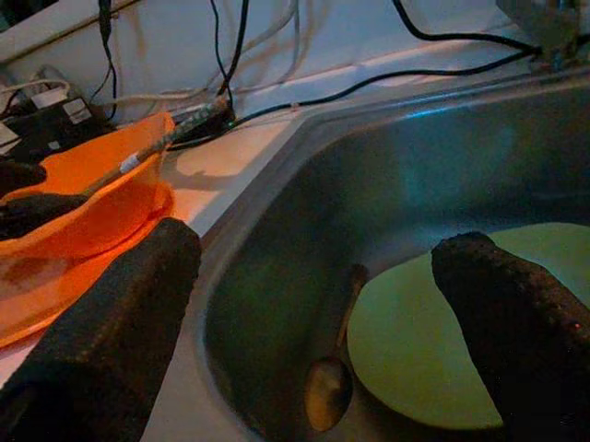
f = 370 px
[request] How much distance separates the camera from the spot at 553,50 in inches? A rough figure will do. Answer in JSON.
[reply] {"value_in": 13}
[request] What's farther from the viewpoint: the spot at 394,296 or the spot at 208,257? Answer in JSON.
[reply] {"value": "spot at 394,296"}
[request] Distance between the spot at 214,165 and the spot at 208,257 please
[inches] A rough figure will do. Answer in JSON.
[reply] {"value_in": 8}
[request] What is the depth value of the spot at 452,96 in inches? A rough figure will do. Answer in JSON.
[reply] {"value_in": 15}
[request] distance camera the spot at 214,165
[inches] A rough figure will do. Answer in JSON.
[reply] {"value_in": 17}
